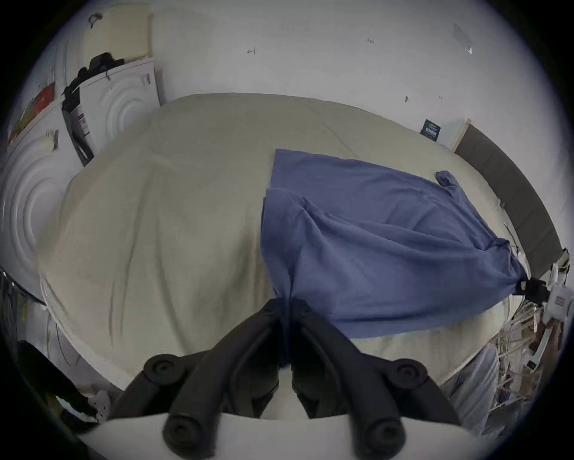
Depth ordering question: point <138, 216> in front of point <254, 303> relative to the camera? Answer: No.
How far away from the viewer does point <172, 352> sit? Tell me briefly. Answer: Close to 10.6 centimeters.
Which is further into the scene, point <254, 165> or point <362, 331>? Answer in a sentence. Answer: That would be point <254, 165>.
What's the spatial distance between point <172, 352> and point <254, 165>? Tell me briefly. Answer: About 27.8 centimeters apart.
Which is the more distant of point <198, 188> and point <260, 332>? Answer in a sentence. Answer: Point <198, 188> is deeper.
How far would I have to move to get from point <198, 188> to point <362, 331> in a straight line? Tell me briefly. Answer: Just about 27.3 centimeters.
